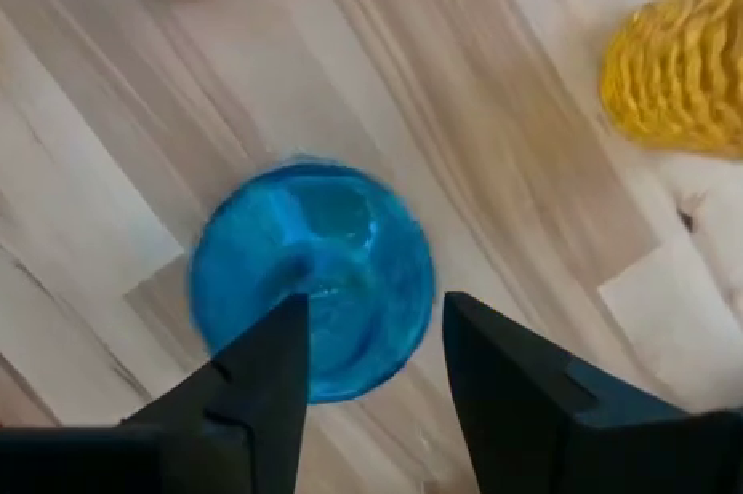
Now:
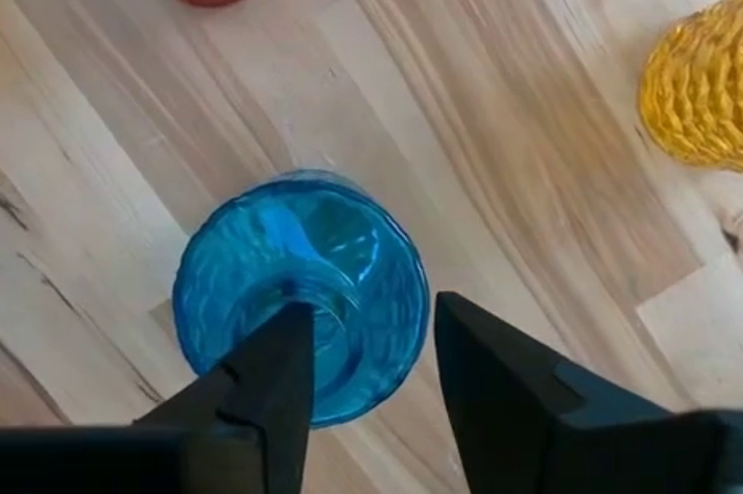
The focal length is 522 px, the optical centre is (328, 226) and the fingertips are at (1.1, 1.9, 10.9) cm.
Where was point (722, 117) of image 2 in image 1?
[673, 100]
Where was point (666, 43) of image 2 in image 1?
[625, 30]
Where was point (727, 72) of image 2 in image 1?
[677, 58]
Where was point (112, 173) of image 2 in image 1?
[84, 157]
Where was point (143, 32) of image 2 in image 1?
[111, 15]
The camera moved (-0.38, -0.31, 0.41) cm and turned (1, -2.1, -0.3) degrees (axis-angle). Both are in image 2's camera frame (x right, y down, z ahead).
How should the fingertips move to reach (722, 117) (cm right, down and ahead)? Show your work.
Same point in image 1: (673, 100)
Lens distortion: small
Without the rotation = (673, 100) rotated by (-1, 2.1, 0.3) degrees = (700, 108)
Disparity in x = 700 - 722 = -22 px
Pixels from centre = 700 - 328 = 372 px
Depth = (focal length * move right - pixels from centre * move ahead) / disparity = (522 * (-0.38) - 372 * 0.41) / (-22) = (-198.36 - 152.52) / (-22) = -350.88 / (-22) = 15.9 cm
Right of the camera = (x - centre x) * depth / focal length = (722 - 328) * 15.9 / 522 = 12.0 cm
Down from the camera = (y - centre y) * depth / focal length = (117 - 226) * 15.9 / 522 = -3.3 cm
Offset = (right, down, depth) - fingertips = (12.0, -3.3, 15.9) - (1.1, 1.9, 10.9) = (10.9, -5.2, 5.0) cm
Between the fingers? no
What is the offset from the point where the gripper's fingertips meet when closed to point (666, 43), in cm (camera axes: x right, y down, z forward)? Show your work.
Same point in image 1: (625, 30)
Lens distortion: small, but the shift is too small to rely on once the turn is undone
Depth ~ 18.8 cm
Right of the camera ~ 12.3 cm
Down from the camera ~ -6.7 cm
Offset = (right, down, depth) - fingertips = (12.3, -6.7, 18.8) - (1.1, 1.9, 10.9) = (11.2, -8.6, 7.9) cm
Between the fingers? no
